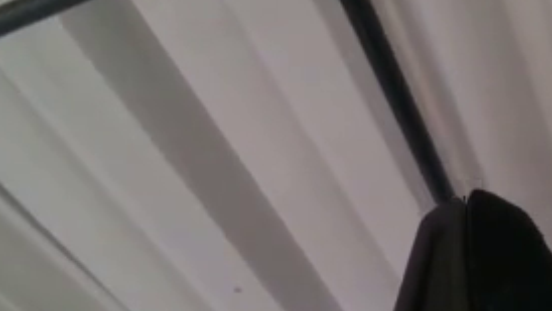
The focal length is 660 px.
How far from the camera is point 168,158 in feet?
3.926

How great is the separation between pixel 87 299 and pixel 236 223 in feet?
2.101

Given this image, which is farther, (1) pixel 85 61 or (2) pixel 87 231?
(2) pixel 87 231

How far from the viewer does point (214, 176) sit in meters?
1.220

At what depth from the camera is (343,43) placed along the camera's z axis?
0.987 m

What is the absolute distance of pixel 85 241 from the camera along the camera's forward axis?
1383mm

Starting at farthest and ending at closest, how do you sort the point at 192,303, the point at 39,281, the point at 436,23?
the point at 39,281 → the point at 192,303 → the point at 436,23

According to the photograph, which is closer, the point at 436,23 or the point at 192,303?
the point at 436,23

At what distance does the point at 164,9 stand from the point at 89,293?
92.5 centimetres

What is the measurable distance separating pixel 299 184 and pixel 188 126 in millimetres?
209

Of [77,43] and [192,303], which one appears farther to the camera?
[192,303]

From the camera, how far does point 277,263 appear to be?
51.71 inches

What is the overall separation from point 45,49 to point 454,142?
65.4 centimetres

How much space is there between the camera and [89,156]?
123.0cm

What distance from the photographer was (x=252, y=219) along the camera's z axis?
1.269m

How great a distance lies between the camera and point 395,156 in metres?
1.086

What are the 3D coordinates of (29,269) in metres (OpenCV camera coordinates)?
(-0.571, 0.277, 1.676)

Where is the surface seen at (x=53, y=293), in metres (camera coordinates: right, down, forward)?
(-0.536, 0.346, 1.723)

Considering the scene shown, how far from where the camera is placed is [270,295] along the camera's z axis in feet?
4.414

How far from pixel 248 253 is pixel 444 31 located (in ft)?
1.936

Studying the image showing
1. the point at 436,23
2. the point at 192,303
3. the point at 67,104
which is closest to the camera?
the point at 436,23

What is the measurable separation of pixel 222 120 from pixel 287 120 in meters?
0.106

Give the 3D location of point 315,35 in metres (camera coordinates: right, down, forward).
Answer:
(0.062, -0.174, 1.004)
